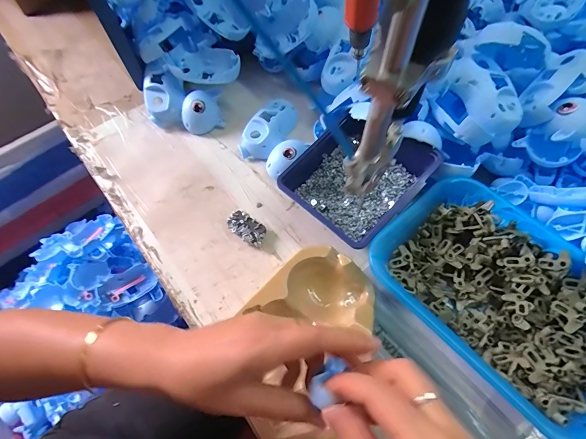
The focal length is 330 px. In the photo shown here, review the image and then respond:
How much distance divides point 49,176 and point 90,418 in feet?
2.906

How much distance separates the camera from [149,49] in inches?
21.28

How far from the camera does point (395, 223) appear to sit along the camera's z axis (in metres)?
0.387

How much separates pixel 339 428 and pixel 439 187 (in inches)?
11.82

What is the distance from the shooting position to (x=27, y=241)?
1142 millimetres

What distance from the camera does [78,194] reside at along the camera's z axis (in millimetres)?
1133

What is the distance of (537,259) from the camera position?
0.365 meters

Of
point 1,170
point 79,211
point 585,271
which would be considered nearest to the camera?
point 585,271

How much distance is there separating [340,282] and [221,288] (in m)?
0.149

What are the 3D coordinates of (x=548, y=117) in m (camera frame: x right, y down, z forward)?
(0.315, -0.126, 0.411)

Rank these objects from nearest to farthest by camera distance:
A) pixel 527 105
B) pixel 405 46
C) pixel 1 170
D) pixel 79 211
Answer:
1. pixel 405 46
2. pixel 527 105
3. pixel 1 170
4. pixel 79 211

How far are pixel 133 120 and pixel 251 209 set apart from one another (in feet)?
0.959

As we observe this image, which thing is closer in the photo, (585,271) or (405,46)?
(405,46)

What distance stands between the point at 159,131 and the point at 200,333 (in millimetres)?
408

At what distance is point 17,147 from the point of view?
38.05 inches

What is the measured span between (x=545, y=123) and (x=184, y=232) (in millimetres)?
489

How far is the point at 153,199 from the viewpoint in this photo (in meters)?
0.490

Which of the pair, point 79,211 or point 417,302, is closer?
point 417,302

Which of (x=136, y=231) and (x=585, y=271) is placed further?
(x=136, y=231)

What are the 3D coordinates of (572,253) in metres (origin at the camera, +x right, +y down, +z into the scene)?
(0.302, 0.036, 0.361)

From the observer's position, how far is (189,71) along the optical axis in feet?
1.788

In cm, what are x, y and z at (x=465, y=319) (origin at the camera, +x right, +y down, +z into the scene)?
(19.2, 11.1, 37.1)

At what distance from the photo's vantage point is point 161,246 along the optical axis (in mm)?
455
